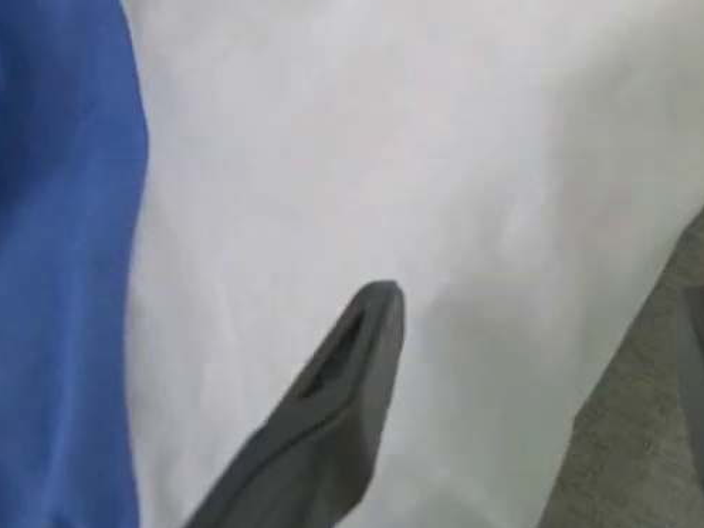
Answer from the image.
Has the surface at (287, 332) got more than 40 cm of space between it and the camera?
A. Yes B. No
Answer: B
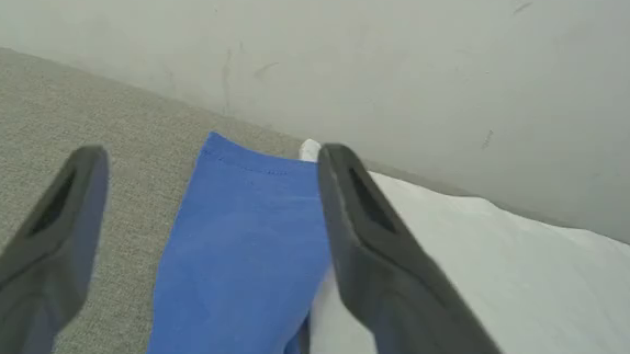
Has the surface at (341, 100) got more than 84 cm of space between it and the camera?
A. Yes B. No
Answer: B
